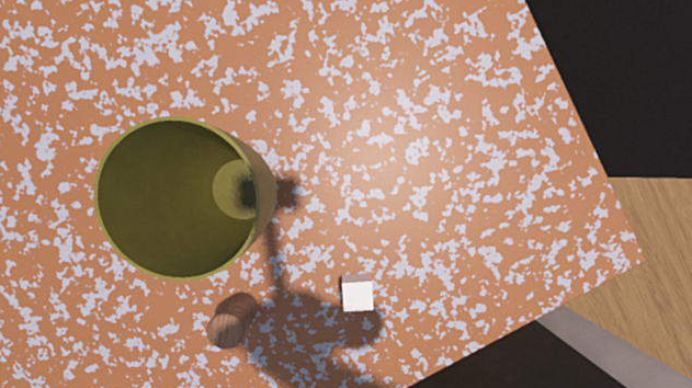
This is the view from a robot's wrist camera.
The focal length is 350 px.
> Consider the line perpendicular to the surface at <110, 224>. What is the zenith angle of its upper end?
approx. 89 degrees
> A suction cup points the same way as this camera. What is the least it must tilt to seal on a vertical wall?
approx. 86 degrees
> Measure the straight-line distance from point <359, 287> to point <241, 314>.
approx. 111 millimetres
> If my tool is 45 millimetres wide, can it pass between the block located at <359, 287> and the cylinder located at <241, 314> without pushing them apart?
yes
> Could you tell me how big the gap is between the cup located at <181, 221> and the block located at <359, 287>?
approx. 92 millimetres
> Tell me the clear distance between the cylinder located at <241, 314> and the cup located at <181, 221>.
approx. 62 millimetres
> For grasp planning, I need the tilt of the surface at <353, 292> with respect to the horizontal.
approx. 0 degrees
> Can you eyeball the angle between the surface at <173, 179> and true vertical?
approx. 8 degrees
